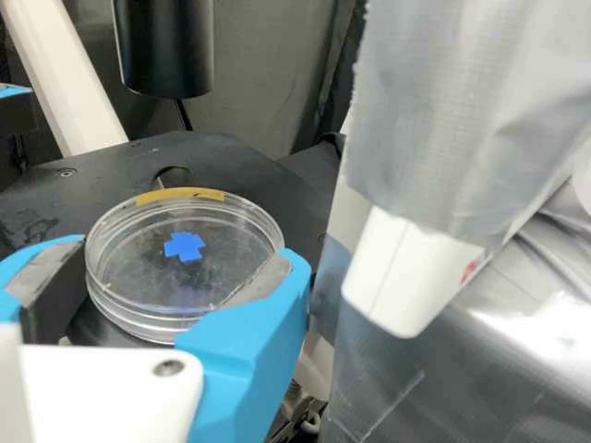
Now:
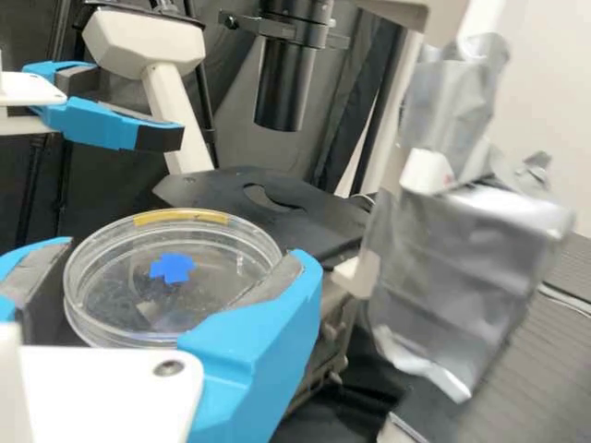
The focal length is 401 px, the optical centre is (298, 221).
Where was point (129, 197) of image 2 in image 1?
hidden
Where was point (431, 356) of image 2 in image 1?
out of view
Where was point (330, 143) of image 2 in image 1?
[334, 63]
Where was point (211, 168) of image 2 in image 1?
[120, 143]
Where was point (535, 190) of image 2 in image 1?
out of view
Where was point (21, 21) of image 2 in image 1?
out of view
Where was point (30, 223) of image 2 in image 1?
out of view
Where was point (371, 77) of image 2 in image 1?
out of view
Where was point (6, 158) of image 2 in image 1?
out of view
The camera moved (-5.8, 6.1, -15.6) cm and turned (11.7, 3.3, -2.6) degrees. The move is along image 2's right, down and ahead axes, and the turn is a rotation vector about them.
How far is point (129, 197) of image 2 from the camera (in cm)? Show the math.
Same point in image 1: hidden, so can't triangulate
Depth ≈ 112.0 cm
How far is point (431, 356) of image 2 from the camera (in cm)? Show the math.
Same point in image 1: out of view, so can't triangulate
Depth ≈ 27.6 cm
